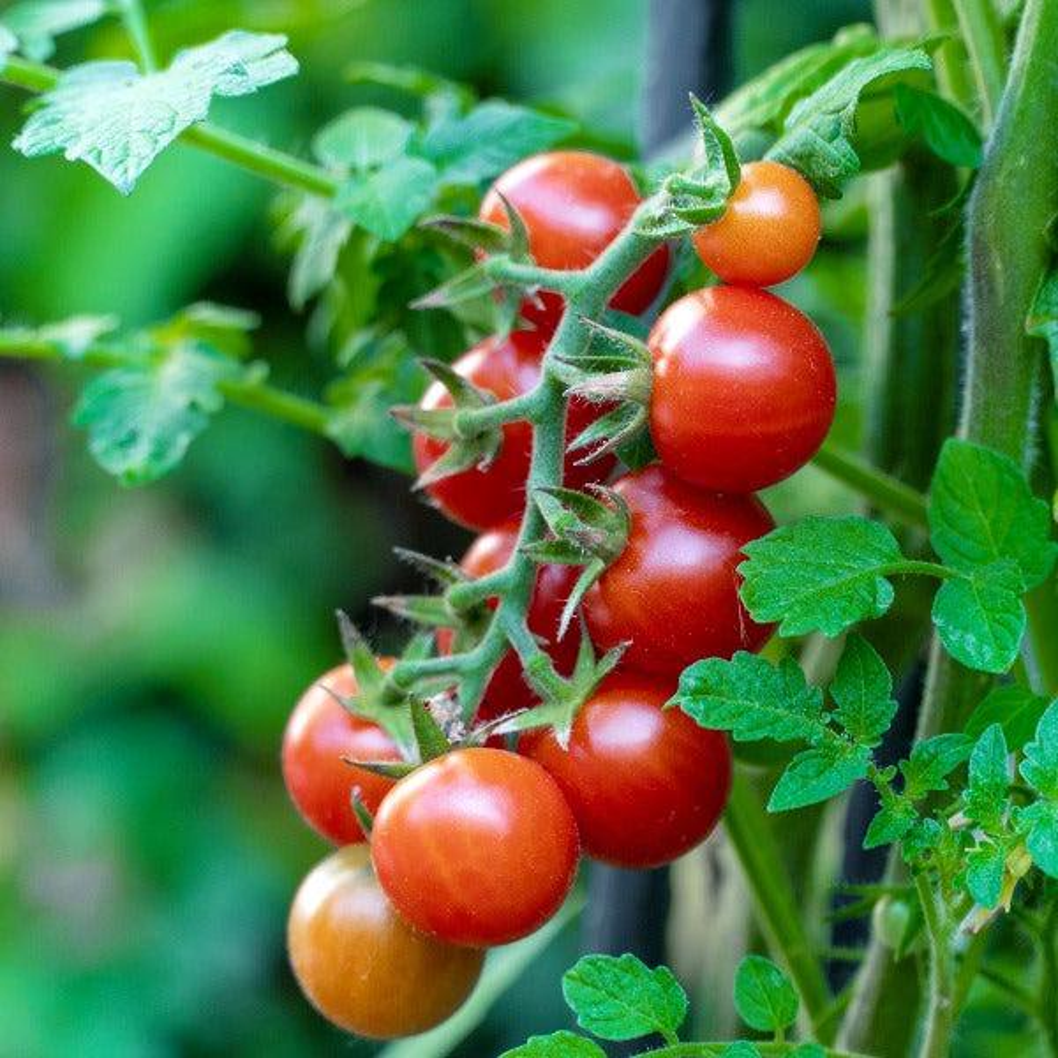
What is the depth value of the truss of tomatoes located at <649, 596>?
About 33.6 centimetres.
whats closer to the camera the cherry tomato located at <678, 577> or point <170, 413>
The cherry tomato located at <678, 577>.
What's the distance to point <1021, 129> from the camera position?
About 35.0 centimetres.
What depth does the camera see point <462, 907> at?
About 32.8 centimetres.
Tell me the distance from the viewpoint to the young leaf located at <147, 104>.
About 35.4 centimetres.
